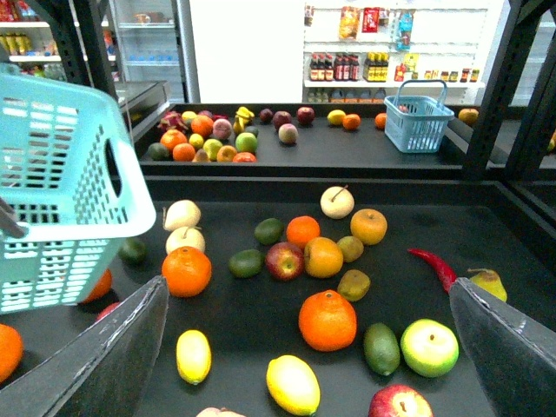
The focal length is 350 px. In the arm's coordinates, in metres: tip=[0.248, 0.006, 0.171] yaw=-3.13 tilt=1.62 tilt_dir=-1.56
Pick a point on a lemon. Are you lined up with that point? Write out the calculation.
Lemon: at (294, 384)
Where the gripper would land if lowered straight down: below the picture
Error right in the picture: about 0.007 m
Error up in the picture: about 0.244 m
Picture right, in the arm's axes = (cos(yaw), sin(yaw)) = (cos(-3.13), sin(-3.13)) = (-1.000, -0.012)
Picture up, in the arm's axes = (-sin(yaw), cos(yaw)) = (0.012, -1.000)
Move = error right * picture right + error up * picture up = 0.007 * (-1.000, -0.012) + 0.244 * (0.012, -1.000) = (-0.004, -0.244) m
Target = tip + move = (0.248, 0.006) + (-0.004, -0.244) = (0.244, -0.238) m
Distance to move = sqrt((-0.004)^2 + (-0.244)^2) = 0.244 m
Lined up (within 0.02 m)? 0.244 >= 0.02, so no
